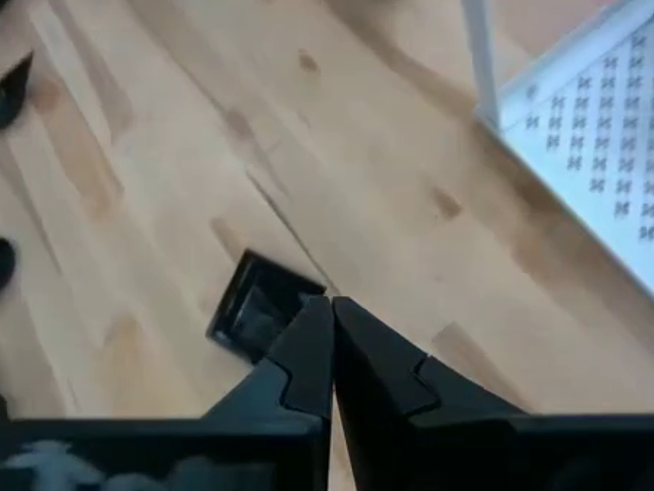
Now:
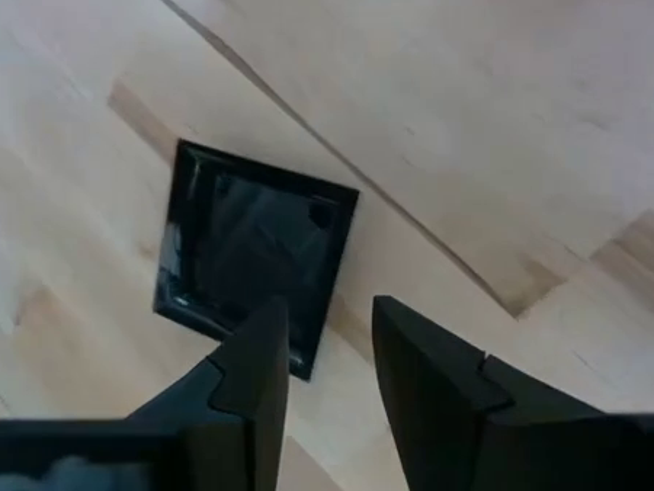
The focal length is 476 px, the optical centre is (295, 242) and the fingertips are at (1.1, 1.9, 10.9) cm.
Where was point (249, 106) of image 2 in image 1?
[283, 239]
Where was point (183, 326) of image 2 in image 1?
[220, 347]
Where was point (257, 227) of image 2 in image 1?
[272, 299]
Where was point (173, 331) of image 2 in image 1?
[213, 352]
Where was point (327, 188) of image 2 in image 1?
[311, 283]
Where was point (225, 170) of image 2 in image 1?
[263, 269]
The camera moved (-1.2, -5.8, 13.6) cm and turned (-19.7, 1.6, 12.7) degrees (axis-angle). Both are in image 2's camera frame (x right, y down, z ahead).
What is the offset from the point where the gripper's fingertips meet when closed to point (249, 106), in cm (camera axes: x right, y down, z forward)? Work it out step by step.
Same point in image 1: (283, 239)
Lens distortion: small
Corrected for the turn = (283, 239) rotated by (19.7, -1.6, -12.7) degrees = (249, 74)
Parallax in y = 74 - 106 = -32 px
Pixels from centre = 74 - 242 = -168 px
Depth = (focal length · move down - pixels from centre · move ahead) / parallax = (476 · (-5.8) - (-168) · 13.6) / (-32) = (-2760.8 - (-2284.8)) / (-32) = -476 / (-32) = 14.9 cm
Right of the camera = (x - centre x) · depth / focal length = (249 - 295) · 14.9 / 476 = -1.4 cm
Down from the camera = (y - centre y) · depth / focal length = (106 - 242) · 14.9 / 476 = -4.3 cm
From the fingertips = (right, down, depth) - fingertips = (-1.4, -4.3, 14.9) - (1.1, 1.9, 10.9) = (-2.5, -6.2, 4.0) cm
Between the fingers? no
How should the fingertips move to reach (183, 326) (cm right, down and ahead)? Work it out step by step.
Same point in image 1: (220, 347)
Lens distortion: small
Corrected for the turn = (220, 347) rotated by (19.7, -1.6, -12.7) degrees = (215, 198)
Parallax in y = 198 - 326 = -128 px
Pixels from centre = 198 - 242 = -44 px
Depth = (focal length · move down - pixels from centre · move ahead) / parallax = (476 · (-5.8) - (-44) · 13.6) / (-128) = (-2760.8 - (-598.4)) / (-128) = -2162.4 / (-128) = 16.9 cm
Right of the camera = (x - centre x) · depth / focal length = (183 - 295) · 16.9 / 476 = -4.0 cm
Down from the camera = (y - centre y) · depth / focal length = (326 - 242) · 16.9 / 476 = 3.0 cm
From the fingertips = (right, down, depth) - fingertips = (-4.0, 3.0, 16.9) - (1.1, 1.9, 10.9) = (-5.1, 1.1, 6.0) cm
Between the fingers? no
